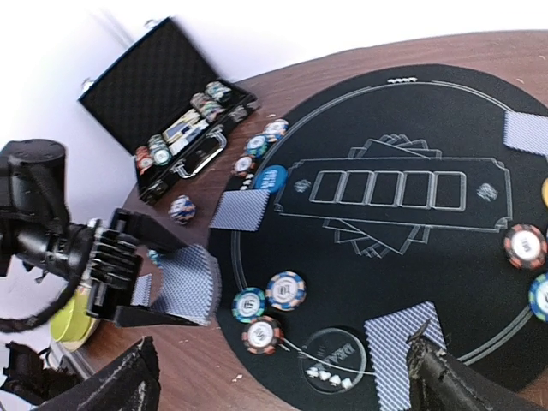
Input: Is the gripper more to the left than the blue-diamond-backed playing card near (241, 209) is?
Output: no
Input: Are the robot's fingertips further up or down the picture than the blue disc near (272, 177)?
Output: down
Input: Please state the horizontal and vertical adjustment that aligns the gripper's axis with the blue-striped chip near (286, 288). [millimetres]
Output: 6 mm to the right, 106 mm down
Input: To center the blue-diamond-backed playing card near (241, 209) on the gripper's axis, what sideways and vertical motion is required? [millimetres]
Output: 53 mm to the left, 79 mm down
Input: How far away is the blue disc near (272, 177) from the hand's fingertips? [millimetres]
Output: 320 mm
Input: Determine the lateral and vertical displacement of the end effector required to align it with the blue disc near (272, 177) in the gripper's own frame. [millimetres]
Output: 10 mm to the left, 41 mm down
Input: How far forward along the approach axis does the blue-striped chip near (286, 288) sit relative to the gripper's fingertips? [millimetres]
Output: 164 mm
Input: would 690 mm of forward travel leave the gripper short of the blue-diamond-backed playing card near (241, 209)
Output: no
